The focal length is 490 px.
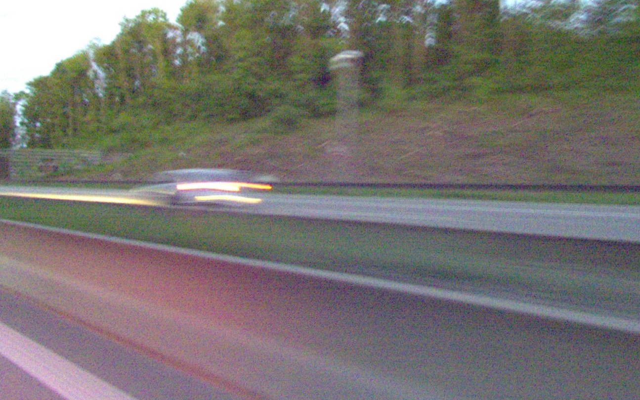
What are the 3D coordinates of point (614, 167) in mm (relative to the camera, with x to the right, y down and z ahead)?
(17308, -1884, 29029)

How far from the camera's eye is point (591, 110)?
38.0 meters

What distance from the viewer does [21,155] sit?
68.6 m

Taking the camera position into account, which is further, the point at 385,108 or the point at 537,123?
the point at 385,108

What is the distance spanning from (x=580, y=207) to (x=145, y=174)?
5184 centimetres

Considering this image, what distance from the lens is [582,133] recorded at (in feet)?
114

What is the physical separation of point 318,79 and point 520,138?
133 feet

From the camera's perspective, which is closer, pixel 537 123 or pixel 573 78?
pixel 537 123

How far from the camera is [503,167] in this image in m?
33.1

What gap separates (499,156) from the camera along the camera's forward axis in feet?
115

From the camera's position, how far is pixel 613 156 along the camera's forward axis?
3012 cm

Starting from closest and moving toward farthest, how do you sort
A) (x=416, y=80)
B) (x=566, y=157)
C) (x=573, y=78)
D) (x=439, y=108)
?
(x=566, y=157)
(x=573, y=78)
(x=439, y=108)
(x=416, y=80)

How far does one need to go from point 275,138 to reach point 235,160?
687cm

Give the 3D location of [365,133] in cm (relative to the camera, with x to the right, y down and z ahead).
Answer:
(453, -653, 4908)

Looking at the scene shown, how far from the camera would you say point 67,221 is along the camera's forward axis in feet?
23.7

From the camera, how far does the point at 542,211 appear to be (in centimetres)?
1557

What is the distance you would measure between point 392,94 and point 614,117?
66.6 ft

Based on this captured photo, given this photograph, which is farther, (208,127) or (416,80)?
(208,127)

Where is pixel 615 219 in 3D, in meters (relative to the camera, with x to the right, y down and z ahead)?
(7.70, 0.49, 12.96)

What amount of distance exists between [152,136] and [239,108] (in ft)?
54.1

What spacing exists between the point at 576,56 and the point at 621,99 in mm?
10966

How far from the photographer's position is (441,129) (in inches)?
1703

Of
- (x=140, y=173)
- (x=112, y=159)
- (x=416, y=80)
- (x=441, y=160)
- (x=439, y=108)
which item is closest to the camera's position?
(x=441, y=160)
